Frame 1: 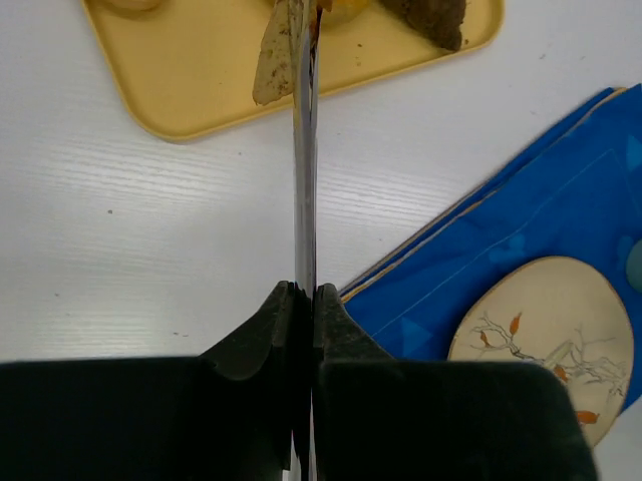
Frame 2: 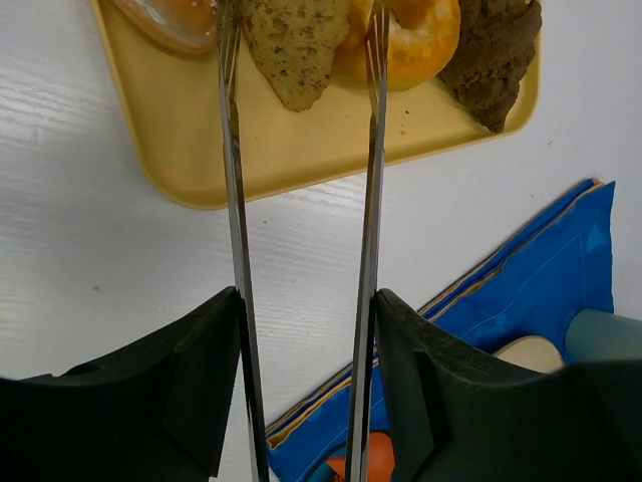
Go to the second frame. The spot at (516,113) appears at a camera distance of 31.9 centimeters.
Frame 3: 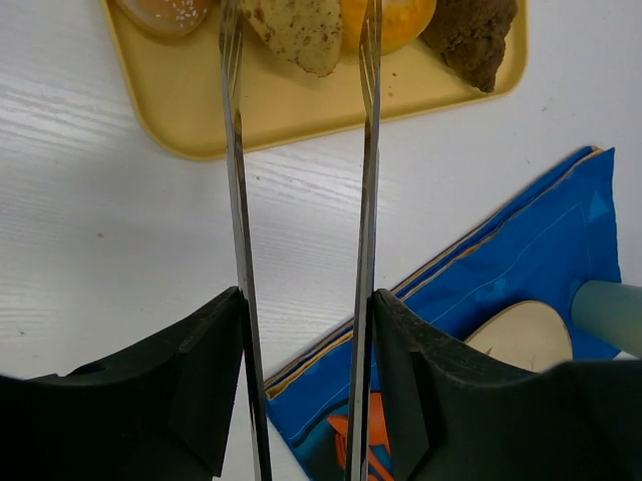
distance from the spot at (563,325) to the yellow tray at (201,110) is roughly 38.7 centimeters
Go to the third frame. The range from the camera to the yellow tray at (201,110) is 22.9 centimeters.
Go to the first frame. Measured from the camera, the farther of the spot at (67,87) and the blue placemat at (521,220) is the blue placemat at (521,220).
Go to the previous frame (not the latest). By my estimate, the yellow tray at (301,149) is 23.9 centimeters from the camera.
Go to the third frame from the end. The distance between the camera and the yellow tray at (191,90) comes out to 27.2 centimeters.
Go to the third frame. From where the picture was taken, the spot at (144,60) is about 21.1 centimeters away.
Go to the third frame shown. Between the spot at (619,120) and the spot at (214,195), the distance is 43.4 centimeters.
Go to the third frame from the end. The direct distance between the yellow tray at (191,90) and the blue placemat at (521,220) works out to 28.8 centimeters.
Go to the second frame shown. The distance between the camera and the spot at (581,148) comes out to 38.1 centimeters.
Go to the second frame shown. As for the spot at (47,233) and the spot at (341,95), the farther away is the spot at (341,95).
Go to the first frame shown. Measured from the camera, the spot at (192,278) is 28.5 centimeters away.
